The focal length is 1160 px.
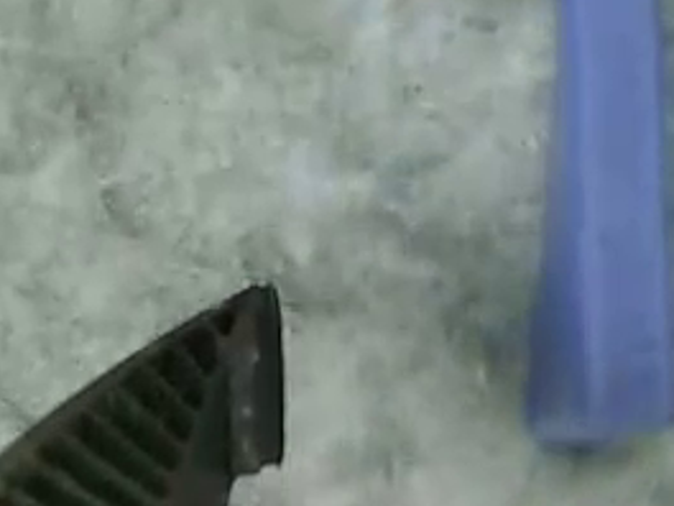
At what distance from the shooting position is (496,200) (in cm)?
13.6

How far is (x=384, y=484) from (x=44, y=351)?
0.165 ft

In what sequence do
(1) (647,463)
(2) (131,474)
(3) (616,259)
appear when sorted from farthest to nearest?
(1) (647,463), (3) (616,259), (2) (131,474)

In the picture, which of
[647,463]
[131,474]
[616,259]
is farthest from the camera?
[647,463]

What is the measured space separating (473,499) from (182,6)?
8.0 cm

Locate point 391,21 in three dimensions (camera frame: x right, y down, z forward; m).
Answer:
(0.006, -0.025, 0.125)

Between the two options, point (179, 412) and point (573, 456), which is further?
point (573, 456)

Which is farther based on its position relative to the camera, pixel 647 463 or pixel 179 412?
pixel 647 463

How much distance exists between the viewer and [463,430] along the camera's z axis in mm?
157

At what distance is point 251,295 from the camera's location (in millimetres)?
120

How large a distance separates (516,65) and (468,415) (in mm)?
51

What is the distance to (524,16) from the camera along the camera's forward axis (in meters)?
0.12

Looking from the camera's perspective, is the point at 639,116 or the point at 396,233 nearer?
the point at 639,116

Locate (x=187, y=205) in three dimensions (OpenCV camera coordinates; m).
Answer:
(-0.019, -0.006, 0.144)

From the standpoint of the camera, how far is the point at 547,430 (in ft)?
0.47

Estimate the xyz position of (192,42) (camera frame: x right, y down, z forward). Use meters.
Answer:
(-0.016, -0.024, 0.130)

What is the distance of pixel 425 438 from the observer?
6.26 inches

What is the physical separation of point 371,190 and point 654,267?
34mm

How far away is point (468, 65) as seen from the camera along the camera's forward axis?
12.7 cm

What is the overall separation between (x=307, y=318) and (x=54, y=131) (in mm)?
40

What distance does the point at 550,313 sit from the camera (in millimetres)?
138

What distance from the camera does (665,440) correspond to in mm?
152
